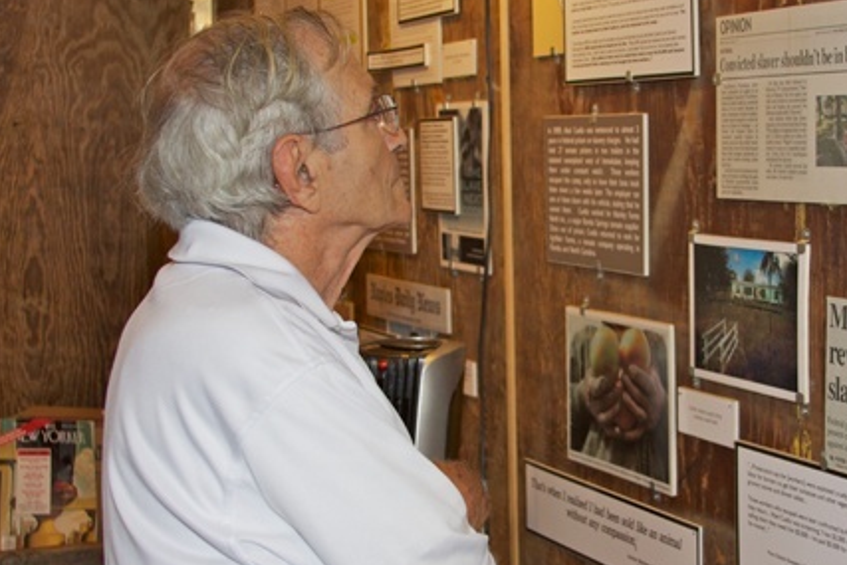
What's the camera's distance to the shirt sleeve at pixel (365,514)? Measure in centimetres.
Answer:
152.4
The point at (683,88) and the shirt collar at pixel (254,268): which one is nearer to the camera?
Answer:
shirt collar at pixel (254,268)
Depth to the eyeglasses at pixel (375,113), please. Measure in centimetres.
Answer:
173.9
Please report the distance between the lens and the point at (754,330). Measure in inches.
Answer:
73.4
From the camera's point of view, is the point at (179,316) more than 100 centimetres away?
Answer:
yep
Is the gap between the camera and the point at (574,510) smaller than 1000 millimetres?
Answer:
nope
